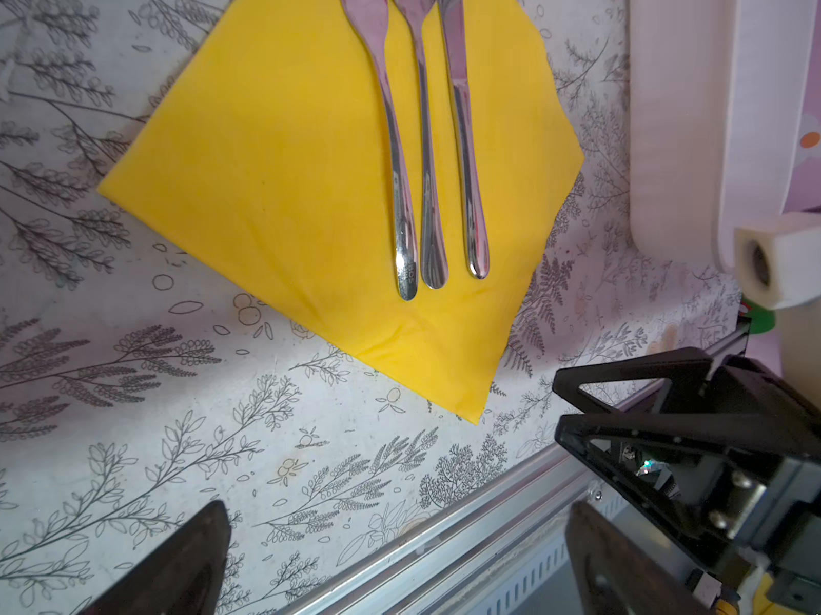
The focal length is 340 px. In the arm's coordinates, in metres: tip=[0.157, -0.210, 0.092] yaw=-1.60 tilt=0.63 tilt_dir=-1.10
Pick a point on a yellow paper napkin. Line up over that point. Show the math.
Yellow paper napkin: at (251, 171)
Going straight down, the gripper lands at: (298, 407)
Offset right in the picture ≈ -0.015 m
Offset up in the picture ≈ 0.097 m
Picture right, in the arm's axes = (cos(yaw), sin(yaw)) = (cos(-1.60), sin(-1.60)) = (-0.029, -1.000)
Picture up, in the arm's axes = (-sin(yaw), cos(yaw)) = (1.000, -0.029)
Move = offset right * picture right + offset up * picture up = -0.015 * (-0.029, -1.000) + 0.097 * (1.000, -0.029) = (0.097, 0.012) m
Target = tip + move = (0.157, -0.210) + (0.097, 0.012) = (0.254, -0.198) m
Length of the move = sqrt(0.097^2 + 0.012^2) = 0.098 m
Lined up before moving (within 0.02 m)? 0.098 >= 0.02, so no
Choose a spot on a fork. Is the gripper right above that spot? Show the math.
Fork: at (371, 22)
Going straight down, the gripper lands at: (298, 407)
Offset right in the picture ≈ 0.037 m
Offset up in the picture ≈ 0.160 m
Picture right, in the arm's axes = (cos(yaw), sin(yaw)) = (cos(-1.60), sin(-1.60)) = (-0.029, -1.000)
Picture up, in the arm's axes = (-sin(yaw), cos(yaw)) = (1.000, -0.029)
Move = offset right * picture right + offset up * picture up = 0.037 * (-0.029, -1.000) + 0.160 * (1.000, -0.029) = (0.159, -0.042) m
Target = tip + move = (0.157, -0.210) + (0.159, -0.042) = (0.316, -0.252) m
Length of the move = sqrt(0.159^2 + (-0.042)^2) = 0.164 m
Lined up (within 0.02 m)? 0.164 >= 0.02, so no
